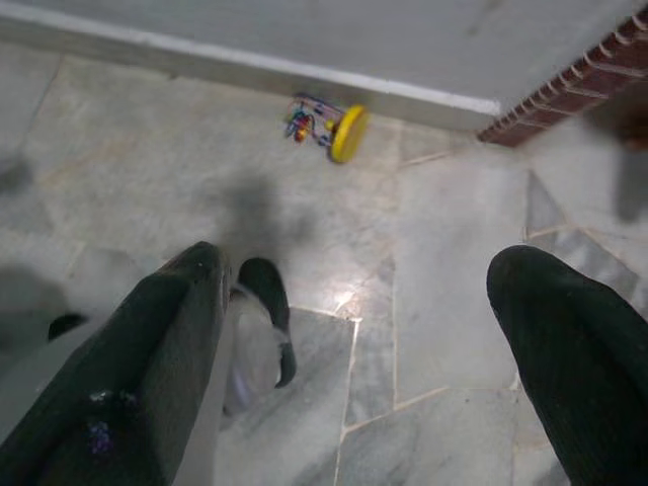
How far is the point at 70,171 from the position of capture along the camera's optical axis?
0.644 meters

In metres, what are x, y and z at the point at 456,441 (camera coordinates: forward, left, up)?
(0.631, -0.203, -0.318)

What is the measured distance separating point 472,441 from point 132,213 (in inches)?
25.00

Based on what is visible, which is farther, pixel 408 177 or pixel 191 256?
pixel 408 177

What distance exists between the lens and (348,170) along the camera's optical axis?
25.45 inches

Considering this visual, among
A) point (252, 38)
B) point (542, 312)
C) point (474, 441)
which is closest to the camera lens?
point (542, 312)

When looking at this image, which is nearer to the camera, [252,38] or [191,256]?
[191,256]

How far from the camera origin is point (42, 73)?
0.651 m

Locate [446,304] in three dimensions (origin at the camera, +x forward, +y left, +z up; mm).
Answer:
(640, -189, -107)

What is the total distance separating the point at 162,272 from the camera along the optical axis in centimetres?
8.0

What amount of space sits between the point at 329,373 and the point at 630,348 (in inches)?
23.80

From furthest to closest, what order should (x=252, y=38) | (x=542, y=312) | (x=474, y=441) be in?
1. (x=474, y=441)
2. (x=252, y=38)
3. (x=542, y=312)

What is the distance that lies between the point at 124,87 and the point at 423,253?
540mm

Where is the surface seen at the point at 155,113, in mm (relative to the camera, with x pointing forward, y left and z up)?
(649, 266, 192)

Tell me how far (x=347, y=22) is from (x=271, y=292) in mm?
367

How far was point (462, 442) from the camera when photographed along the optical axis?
63.1 cm

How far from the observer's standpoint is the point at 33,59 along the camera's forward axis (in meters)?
0.651

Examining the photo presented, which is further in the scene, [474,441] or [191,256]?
[474,441]

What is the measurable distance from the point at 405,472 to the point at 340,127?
524mm

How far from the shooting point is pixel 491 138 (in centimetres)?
63.5

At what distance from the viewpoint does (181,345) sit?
70 mm

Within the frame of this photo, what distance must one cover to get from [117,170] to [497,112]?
1.883ft

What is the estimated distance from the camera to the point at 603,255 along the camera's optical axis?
64.9cm
